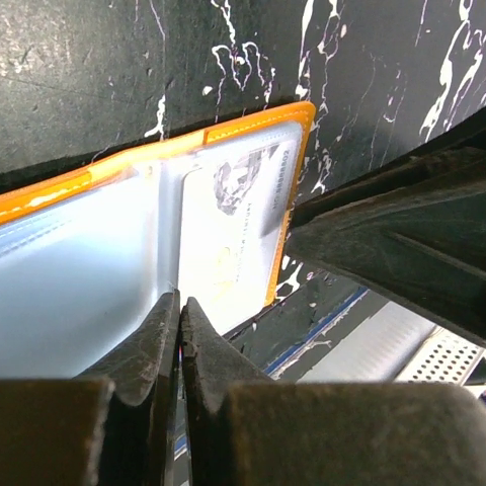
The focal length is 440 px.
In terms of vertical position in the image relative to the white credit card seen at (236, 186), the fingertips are further down.
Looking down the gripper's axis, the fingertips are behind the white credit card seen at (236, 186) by 0.036 metres.
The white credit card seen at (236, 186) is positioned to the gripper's right.
